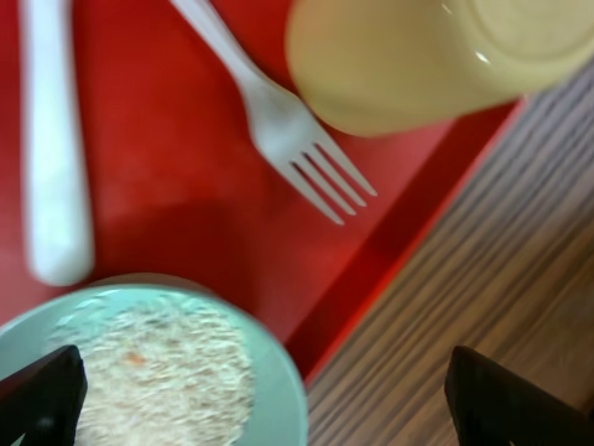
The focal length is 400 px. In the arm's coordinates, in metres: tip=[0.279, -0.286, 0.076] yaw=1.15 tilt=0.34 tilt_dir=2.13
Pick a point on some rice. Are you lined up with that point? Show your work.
Rice: pixel (167, 366)
Spot straight below the gripper: (230, 267)
Offset right in the picture ≈ -0.028 m
Offset up in the picture ≈ -0.039 m
Picture right, in the arm's axes = (cos(yaw), sin(yaw)) = (cos(1.15), sin(1.15)) = (0.408, 0.913)
Picture up, in the arm's axes = (-sin(yaw), cos(yaw)) = (-0.913, 0.408)
Move = offset right * picture right + offset up * picture up = -0.028 * (0.408, 0.913) + (-0.039) * (-0.913, 0.408) = (0.024, -0.041) m
Goal = tip + move = (0.279, -0.286) + (0.024, -0.041) = (0.303, -0.327) m
Length of the move = sqrt(0.024^2 + (-0.041)^2) = 0.048 m
Lined up (within 0.02 m)? 0.048 >= 0.02, so no
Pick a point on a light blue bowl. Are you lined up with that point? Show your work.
Light blue bowl: pixel (11, 347)
Spot straight below the gripper: (230, 267)
Offset right in the picture ≈ -0.080 m
Offset up in the picture ≈ -0.018 m
Picture right, in the arm's axes = (cos(yaw), sin(yaw)) = (cos(1.15), sin(1.15)) = (0.408, 0.913)
Picture up, in the arm's axes = (-sin(yaw), cos(yaw)) = (-0.913, 0.408)
Move = offset right * picture right + offset up * picture up = -0.080 * (0.408, 0.913) + (-0.018) * (-0.913, 0.408) = (-0.016, -0.080) m
Goal = tip + move = (0.279, -0.286) + (-0.016, -0.080) = (0.263, -0.366) m
Length of the move = sqrt((-0.016)^2 + (-0.080)^2) = 0.082 m
Lined up (within 0.02 m)? 0.082 >= 0.02, so no
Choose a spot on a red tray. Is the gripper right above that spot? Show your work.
Red tray: pixel (203, 221)
Spot straight below the gripper: (230, 267)
Offset right in the picture ≈ -0.012 m
Offset up in the picture ≈ 0.021 m
Picture right, in the arm's axes = (cos(yaw), sin(yaw)) = (cos(1.15), sin(1.15)) = (0.408, 0.913)
Picture up, in the arm's axes = (-sin(yaw), cos(yaw)) = (-0.913, 0.408)
Move = offset right * picture right + offset up * picture up = -0.012 * (0.408, 0.913) + 0.021 * (-0.913, 0.408) = (-0.024, -0.002) m
Goal = tip + move = (0.279, -0.286) + (-0.024, -0.002) = (0.255, -0.288) m
Length of the move = sqrt((-0.024)^2 + (-0.002)^2) = 0.024 m
Lined up (within 0.02 m)? 0.024 >= 0.02, so no
